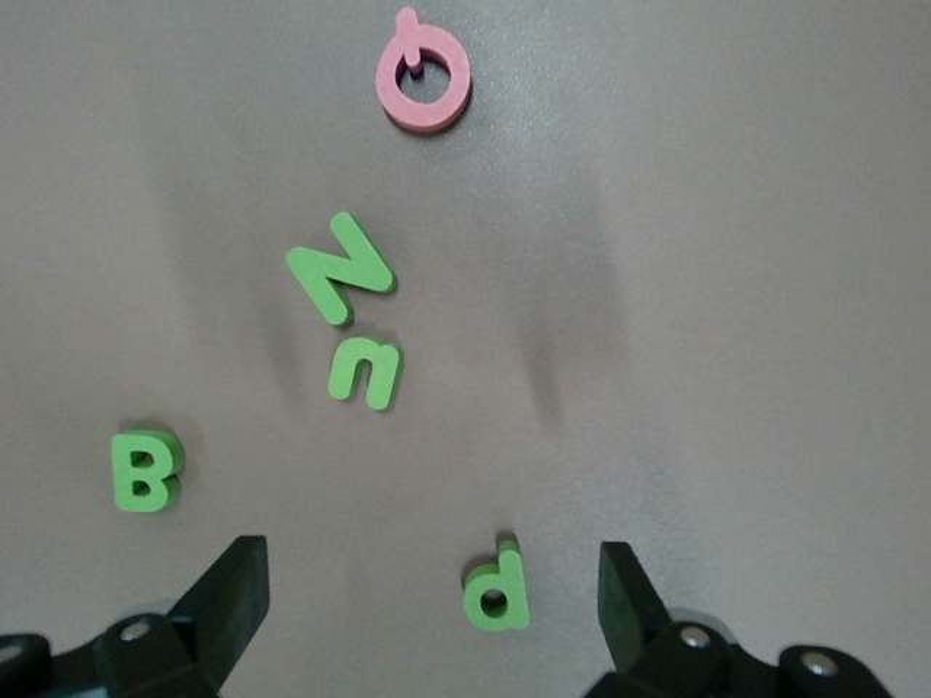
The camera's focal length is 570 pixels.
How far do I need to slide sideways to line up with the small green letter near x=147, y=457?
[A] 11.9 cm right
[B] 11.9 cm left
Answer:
B
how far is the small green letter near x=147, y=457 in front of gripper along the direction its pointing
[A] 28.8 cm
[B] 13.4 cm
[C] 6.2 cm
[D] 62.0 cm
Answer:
C
